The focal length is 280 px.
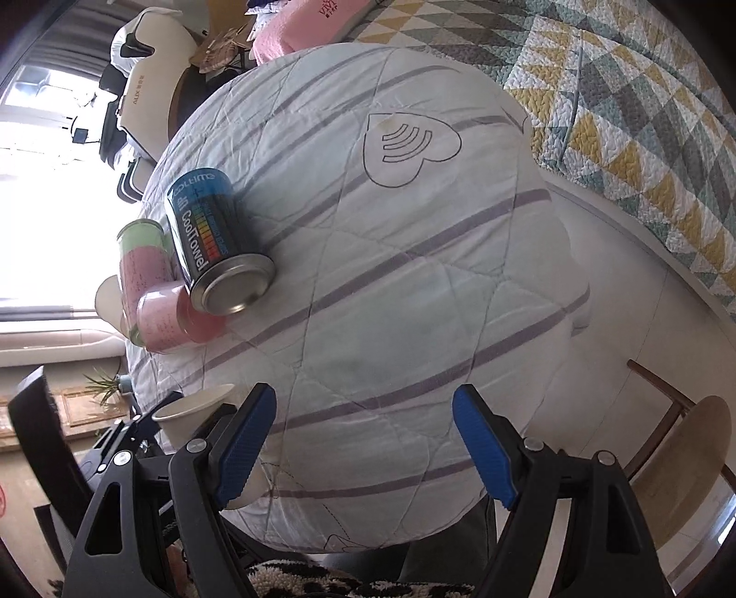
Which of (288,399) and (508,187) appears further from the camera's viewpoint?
(288,399)

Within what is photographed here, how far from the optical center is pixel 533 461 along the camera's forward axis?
0.063 m

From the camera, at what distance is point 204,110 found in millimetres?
253

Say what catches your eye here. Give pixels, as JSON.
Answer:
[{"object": "wooden chair", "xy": [681, 459]}, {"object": "patterned quilt", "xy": [621, 92]}]

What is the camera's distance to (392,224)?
0.158 metres

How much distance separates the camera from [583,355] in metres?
0.648

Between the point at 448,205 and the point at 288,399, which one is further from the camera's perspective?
the point at 288,399

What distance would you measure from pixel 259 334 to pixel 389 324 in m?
0.103

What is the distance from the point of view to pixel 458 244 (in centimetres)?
14.3

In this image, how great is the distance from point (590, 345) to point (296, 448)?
33.51 inches

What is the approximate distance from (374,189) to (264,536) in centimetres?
33.4

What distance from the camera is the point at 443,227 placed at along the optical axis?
0.146m

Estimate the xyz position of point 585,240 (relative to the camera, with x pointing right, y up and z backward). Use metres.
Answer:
(0.667, 0.224, -0.636)

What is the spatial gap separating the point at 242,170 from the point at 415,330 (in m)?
0.204

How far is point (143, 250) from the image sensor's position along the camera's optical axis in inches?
8.83

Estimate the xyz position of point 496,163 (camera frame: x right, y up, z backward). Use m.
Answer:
(0.076, 0.086, -0.132)

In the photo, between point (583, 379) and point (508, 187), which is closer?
point (508, 187)

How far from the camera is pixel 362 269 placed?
0.547 feet
